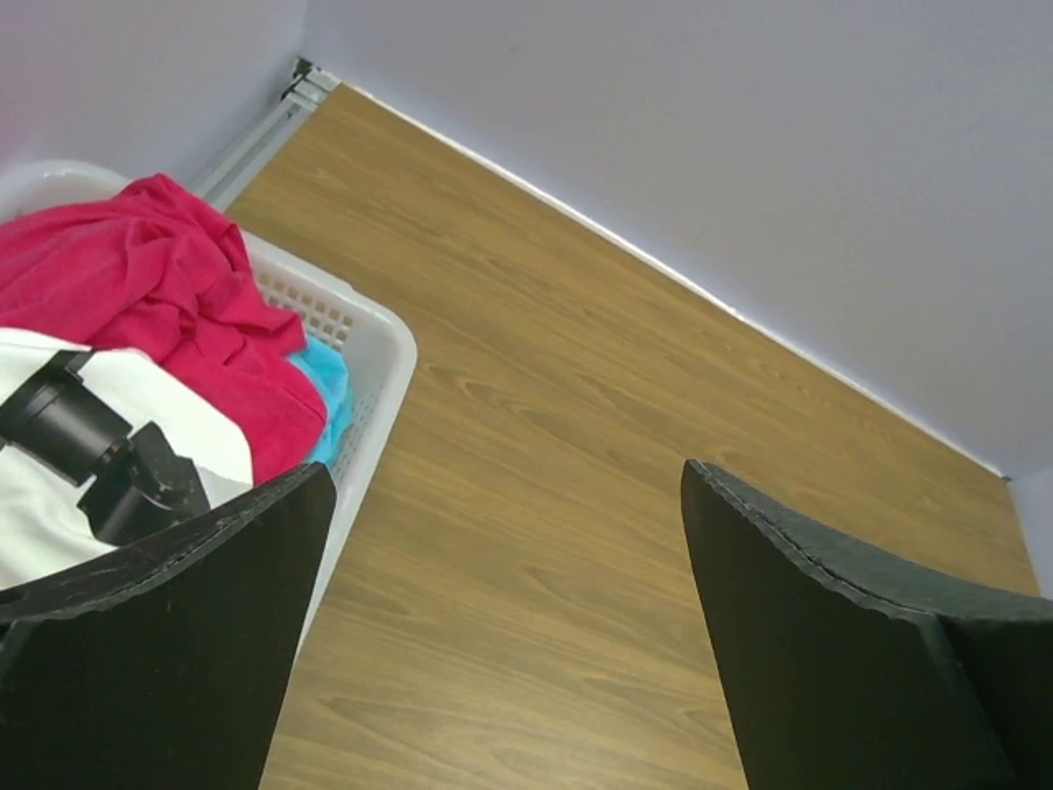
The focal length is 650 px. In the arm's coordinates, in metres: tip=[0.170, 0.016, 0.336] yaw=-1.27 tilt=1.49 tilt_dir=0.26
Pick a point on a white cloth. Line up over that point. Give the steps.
White cloth: pixel (45, 535)
Where the gripper would land: (283, 701)
Gap right in the image ~ -0.123 m
Gap up in the image ~ 0.032 m
Image right, in the arm's axes = (cos(yaw), sin(yaw)) = (cos(-1.27), sin(-1.27)) = (0.296, -0.955)
Image up, in the arm's axes = (-sin(yaw), cos(yaw)) = (0.955, 0.296)
Move = gap right * image right + gap up * image up = -0.123 * (0.296, -0.955) + 0.032 * (0.955, 0.296) = (-0.006, 0.127) m
New position = tip + move = (0.170, 0.016) + (-0.006, 0.127) = (0.164, 0.143) m
Length of the move = sqrt((-0.006)**2 + 0.127**2) = 0.127 m
Already lined up (within 0.02 m)? 0.127 >= 0.02, so no
